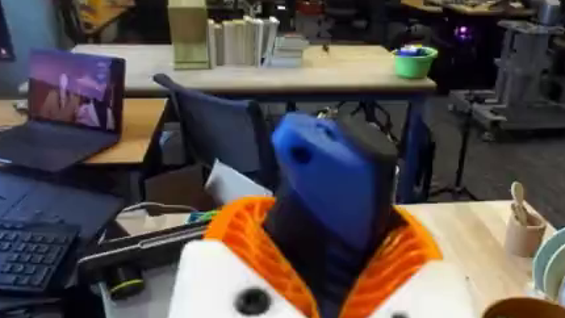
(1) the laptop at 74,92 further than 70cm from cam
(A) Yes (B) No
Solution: (A)
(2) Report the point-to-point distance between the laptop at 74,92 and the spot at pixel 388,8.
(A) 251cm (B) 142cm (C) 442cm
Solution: (C)
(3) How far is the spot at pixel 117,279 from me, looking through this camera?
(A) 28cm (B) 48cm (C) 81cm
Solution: (A)
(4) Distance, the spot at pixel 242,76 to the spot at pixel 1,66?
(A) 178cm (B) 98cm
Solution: (B)
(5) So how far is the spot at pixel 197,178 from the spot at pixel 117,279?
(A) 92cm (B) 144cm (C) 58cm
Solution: (A)
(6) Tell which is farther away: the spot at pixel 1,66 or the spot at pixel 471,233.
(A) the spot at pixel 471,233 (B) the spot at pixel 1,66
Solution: (B)
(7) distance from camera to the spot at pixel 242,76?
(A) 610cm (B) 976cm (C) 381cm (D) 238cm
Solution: (D)
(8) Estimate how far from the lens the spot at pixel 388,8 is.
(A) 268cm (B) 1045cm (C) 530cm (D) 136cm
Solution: (C)
